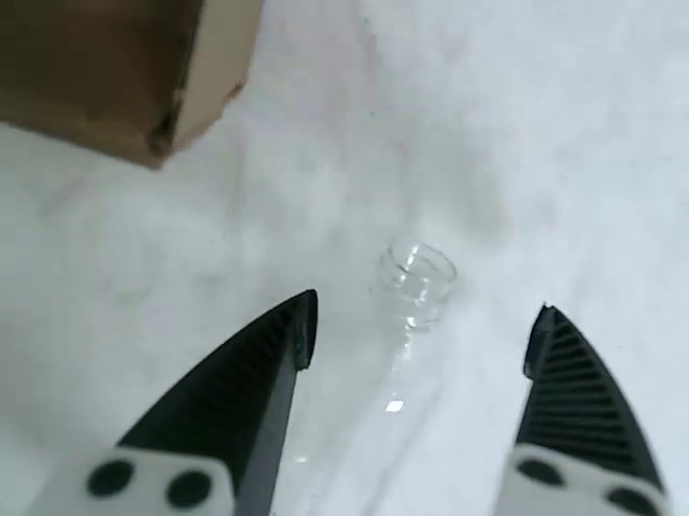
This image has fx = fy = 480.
Between point [461, 497] and point [221, 264], the one that comes first in depth is point [221, 264].
The range from the camera to point [198, 483] is 0.073 meters.
The camera depth at point [297, 220] is 0.140 meters.
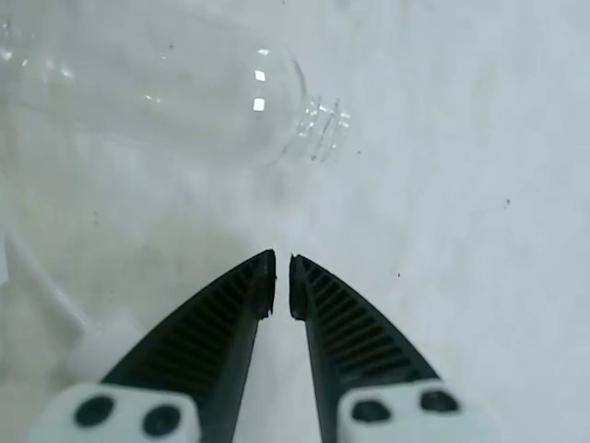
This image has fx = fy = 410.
Between point [144, 359] and point [40, 189], the one that comes first in depth is point [144, 359].
The range from the camera to point [289, 217] is 0.155 meters.
The camera depth at point [426, 137] is 0.167 meters.
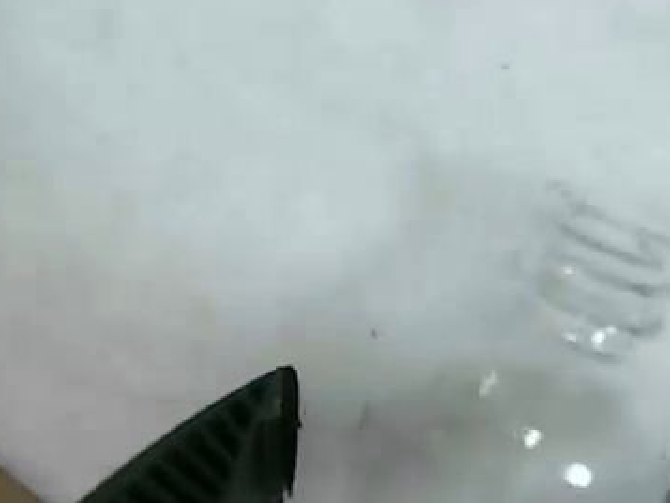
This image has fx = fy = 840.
The range from the camera to point [455, 498] is 0.148 meters.
The camera depth at point [231, 357] is 0.144 meters.
